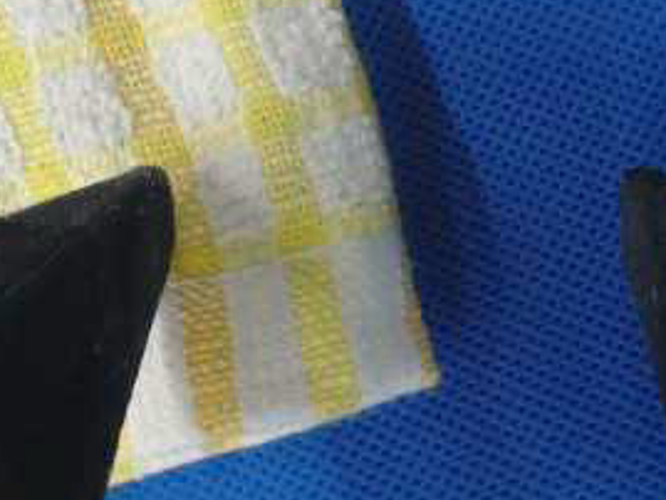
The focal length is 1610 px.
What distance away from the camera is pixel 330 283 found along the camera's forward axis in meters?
0.168

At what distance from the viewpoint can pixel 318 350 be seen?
0.552 feet

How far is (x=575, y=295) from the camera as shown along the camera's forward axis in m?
0.176

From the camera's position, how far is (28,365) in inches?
4.60

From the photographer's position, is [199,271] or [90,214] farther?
[199,271]

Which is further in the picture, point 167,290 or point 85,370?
point 167,290

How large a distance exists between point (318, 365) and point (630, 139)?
0.042m

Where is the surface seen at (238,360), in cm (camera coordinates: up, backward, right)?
(-1.1, -17.0, -1.0)

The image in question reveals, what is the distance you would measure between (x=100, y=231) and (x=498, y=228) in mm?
58

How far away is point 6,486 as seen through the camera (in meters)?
0.128

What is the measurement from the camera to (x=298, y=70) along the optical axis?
170 millimetres

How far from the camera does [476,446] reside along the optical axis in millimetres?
178

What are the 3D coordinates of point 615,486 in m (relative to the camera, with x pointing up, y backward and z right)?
(-0.026, -0.175, 0.031)

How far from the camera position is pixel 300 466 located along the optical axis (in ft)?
0.595

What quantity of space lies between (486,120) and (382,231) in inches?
0.78

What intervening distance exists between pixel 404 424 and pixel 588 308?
2.4 centimetres

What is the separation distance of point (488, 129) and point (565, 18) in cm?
1.5

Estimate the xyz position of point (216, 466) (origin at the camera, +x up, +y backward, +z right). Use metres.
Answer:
(-0.024, -0.183, -0.013)

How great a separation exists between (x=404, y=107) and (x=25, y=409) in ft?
0.241

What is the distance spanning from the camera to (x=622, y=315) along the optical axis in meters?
0.175

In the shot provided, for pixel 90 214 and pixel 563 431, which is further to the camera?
pixel 563 431
